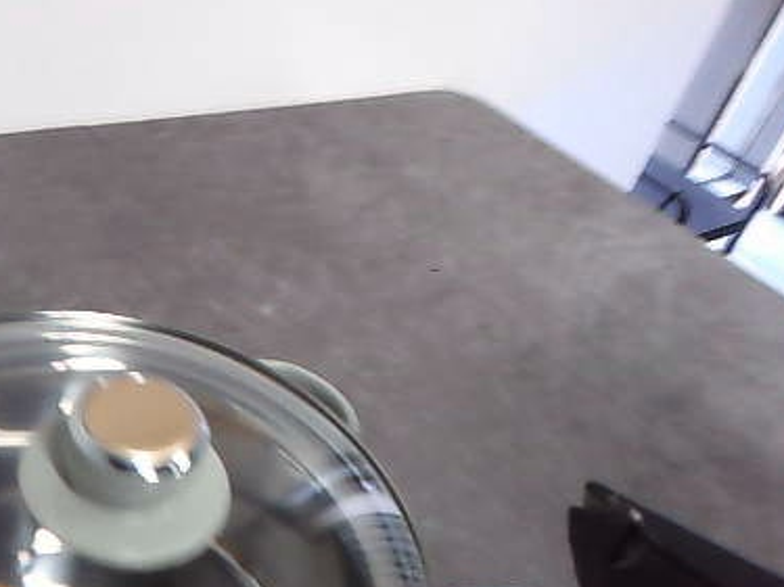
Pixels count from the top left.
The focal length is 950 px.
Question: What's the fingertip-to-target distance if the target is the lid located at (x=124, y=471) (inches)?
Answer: 6.6 in from the fingertips.

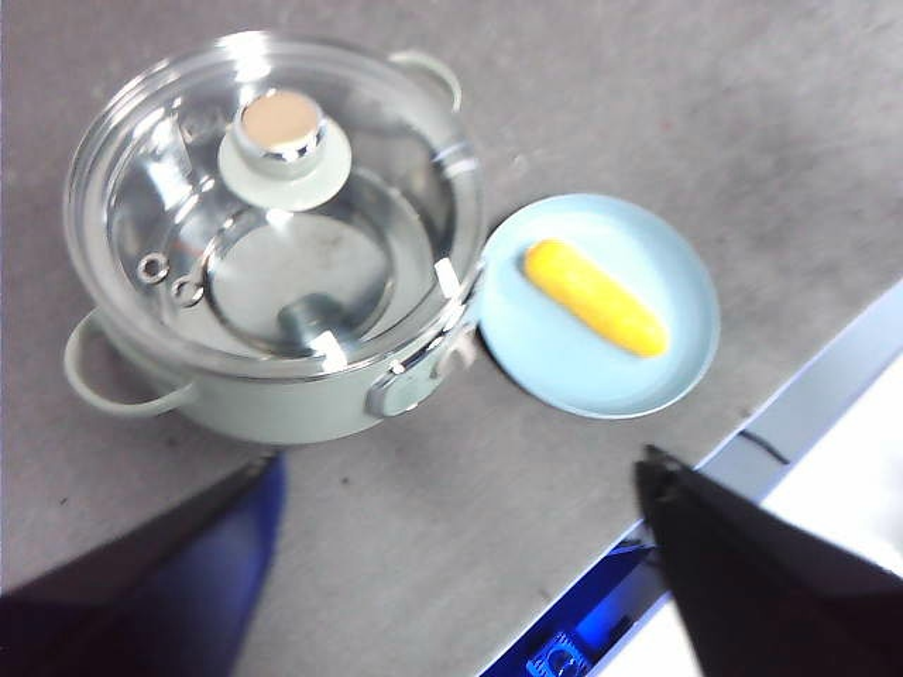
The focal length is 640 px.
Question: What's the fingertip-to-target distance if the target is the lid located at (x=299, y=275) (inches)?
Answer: 14.2 in from the fingertips.

